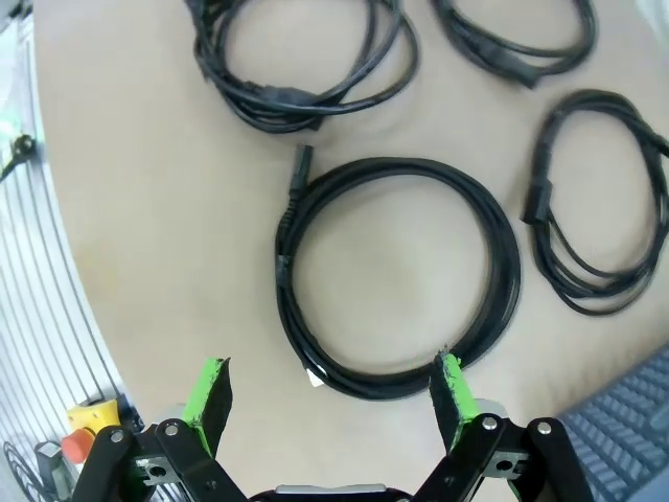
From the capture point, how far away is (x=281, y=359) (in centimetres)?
26.2

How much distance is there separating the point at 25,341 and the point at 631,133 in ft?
2.571

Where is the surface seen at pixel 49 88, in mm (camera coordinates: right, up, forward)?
(-271, 161, 258)

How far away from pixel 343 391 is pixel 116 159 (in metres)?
0.248

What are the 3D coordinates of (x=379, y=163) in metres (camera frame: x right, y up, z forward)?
(0.029, 0.062, 0.240)

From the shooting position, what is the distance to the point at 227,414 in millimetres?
135

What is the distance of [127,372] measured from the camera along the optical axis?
0.269 m

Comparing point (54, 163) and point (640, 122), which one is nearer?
point (640, 122)

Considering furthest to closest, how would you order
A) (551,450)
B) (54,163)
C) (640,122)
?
(54,163)
(640,122)
(551,450)

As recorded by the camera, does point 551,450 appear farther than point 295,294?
No

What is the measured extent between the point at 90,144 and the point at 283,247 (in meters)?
0.192

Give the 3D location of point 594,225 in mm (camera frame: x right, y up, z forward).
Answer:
(204, 26, 248)

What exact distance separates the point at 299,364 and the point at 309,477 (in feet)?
0.327

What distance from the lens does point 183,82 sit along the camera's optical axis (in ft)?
0.835

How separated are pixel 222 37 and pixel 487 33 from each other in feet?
0.646

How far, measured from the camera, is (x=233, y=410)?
0.874 feet

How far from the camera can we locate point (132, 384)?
0.883 ft

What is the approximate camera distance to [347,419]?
26.3 centimetres

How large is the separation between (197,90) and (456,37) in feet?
0.648

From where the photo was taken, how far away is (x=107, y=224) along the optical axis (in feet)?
0.860

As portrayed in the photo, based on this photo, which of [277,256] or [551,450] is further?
[277,256]

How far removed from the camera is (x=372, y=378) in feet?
0.833

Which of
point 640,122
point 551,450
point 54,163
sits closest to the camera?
point 551,450
